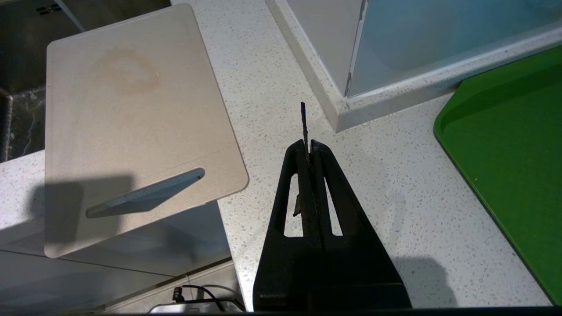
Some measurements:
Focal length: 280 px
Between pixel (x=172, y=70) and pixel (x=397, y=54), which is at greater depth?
pixel (x=172, y=70)
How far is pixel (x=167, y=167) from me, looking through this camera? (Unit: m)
0.366 meters
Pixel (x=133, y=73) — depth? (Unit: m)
0.439 meters
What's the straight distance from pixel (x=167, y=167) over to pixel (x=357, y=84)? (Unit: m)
0.260 meters
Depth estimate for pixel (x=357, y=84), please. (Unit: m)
0.337 meters
